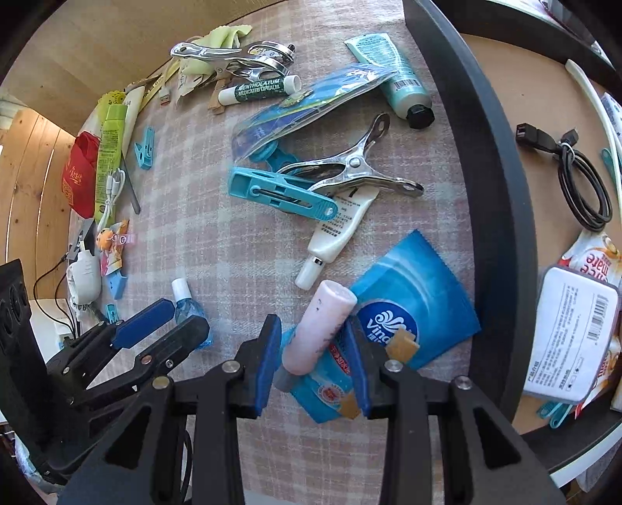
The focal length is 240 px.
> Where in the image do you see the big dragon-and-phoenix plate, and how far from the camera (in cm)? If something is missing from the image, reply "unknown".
unknown
> How wide do my fingers need to spread to hold the pink tube? Report lengths in cm. A rough figure will do. Digits only. If something is missing from the image, reply "unknown".
2
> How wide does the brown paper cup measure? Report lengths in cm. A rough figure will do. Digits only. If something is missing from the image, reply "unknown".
unknown
